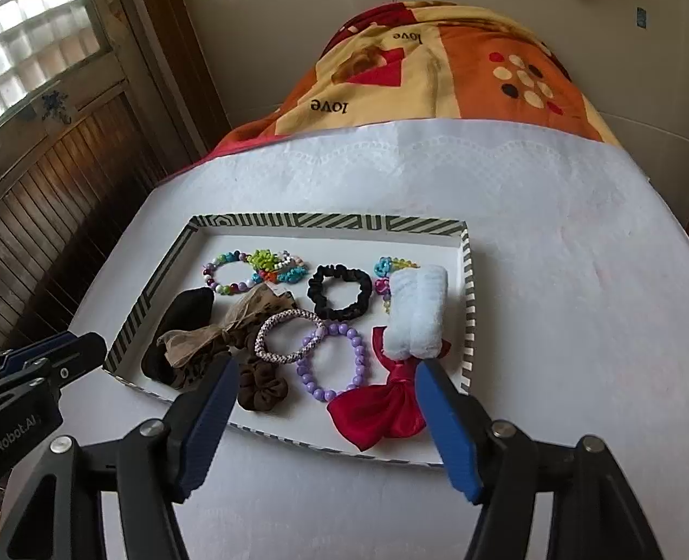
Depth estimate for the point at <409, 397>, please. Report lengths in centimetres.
22 cm
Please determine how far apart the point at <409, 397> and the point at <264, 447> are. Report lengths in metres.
0.12 m
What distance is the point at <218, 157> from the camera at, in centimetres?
45 cm
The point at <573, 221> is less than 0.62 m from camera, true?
yep
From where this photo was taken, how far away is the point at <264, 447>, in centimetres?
24 cm
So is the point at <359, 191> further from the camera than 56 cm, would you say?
nope
